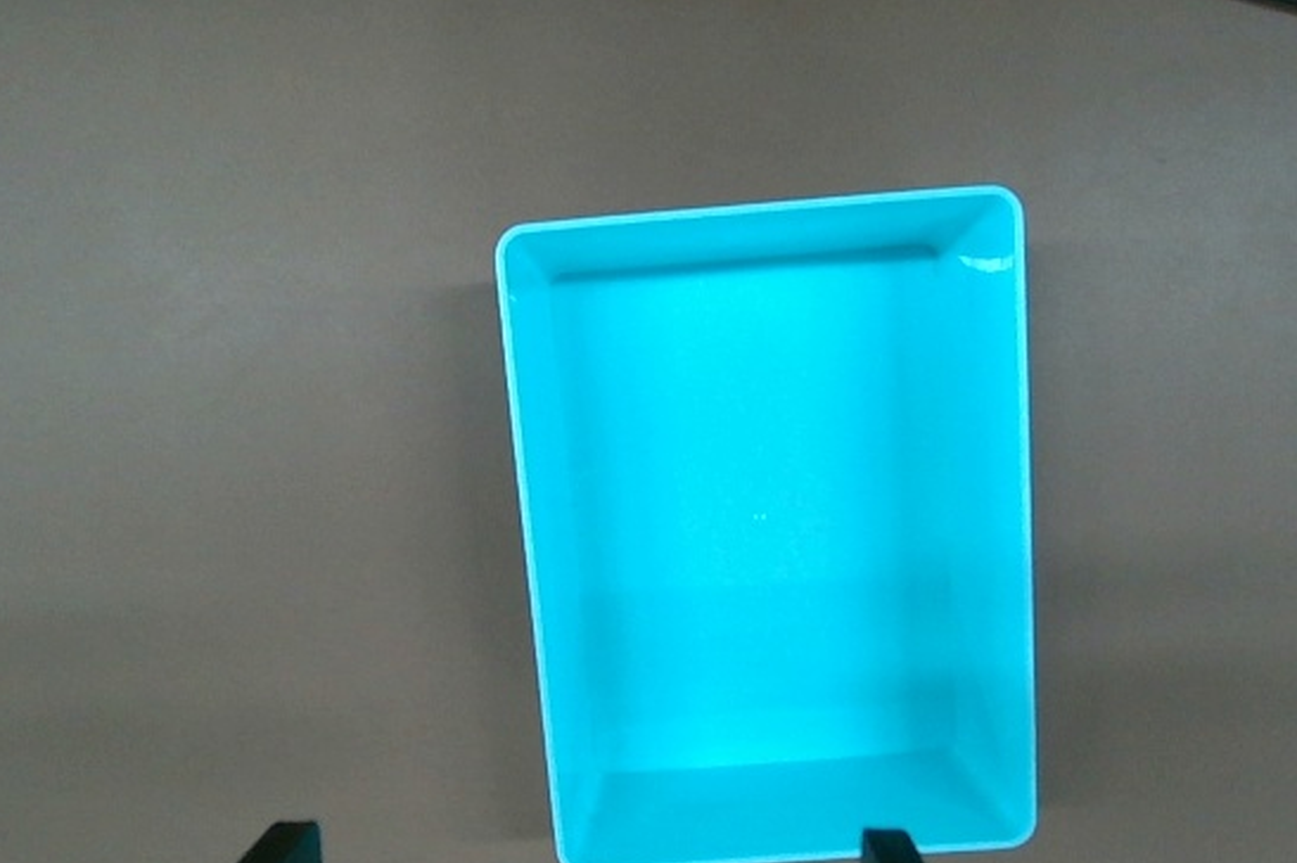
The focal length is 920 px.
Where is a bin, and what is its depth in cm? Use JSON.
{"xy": [774, 537], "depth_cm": 48.6}
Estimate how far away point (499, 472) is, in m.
0.483
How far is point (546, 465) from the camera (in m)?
0.435
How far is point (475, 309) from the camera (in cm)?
47.0
